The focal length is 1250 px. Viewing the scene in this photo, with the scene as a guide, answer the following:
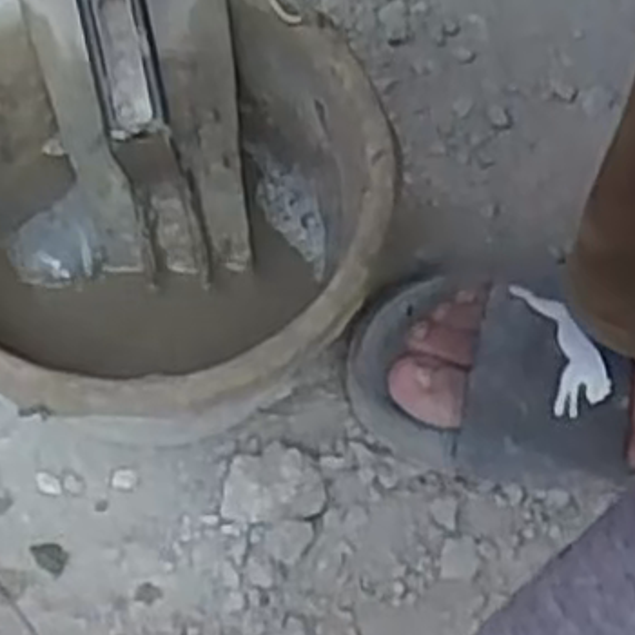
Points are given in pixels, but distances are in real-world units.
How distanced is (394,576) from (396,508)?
1.26 inches

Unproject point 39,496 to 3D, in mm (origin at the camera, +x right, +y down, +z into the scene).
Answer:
(-139, 88, 646)

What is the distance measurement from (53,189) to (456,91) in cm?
27.6

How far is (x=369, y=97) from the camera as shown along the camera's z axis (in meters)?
0.562

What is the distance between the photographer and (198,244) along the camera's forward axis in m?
0.636

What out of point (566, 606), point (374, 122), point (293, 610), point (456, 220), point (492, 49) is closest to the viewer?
point (566, 606)

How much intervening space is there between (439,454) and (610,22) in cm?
36.1

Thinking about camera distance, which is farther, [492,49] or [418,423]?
[492,49]

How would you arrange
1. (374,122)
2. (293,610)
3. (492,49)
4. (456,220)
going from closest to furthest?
(374,122)
(293,610)
(456,220)
(492,49)

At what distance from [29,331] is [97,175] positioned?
83 mm

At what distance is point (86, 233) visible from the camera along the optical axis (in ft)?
2.085

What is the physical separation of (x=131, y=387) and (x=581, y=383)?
231 mm

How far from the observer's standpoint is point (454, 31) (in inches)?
32.72

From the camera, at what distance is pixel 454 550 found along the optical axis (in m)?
0.637

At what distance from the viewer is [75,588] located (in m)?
0.623

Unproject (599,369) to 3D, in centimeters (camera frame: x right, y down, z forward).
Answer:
(13.8, 2.5, 61.0)

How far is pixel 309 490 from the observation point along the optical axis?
63.4cm

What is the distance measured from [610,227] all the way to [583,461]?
0.171 m

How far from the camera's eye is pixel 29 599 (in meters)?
0.621

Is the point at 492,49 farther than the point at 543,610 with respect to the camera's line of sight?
Yes

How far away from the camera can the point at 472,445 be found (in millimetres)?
637

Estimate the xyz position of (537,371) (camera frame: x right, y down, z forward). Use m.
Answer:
(0.109, 0.026, 0.619)
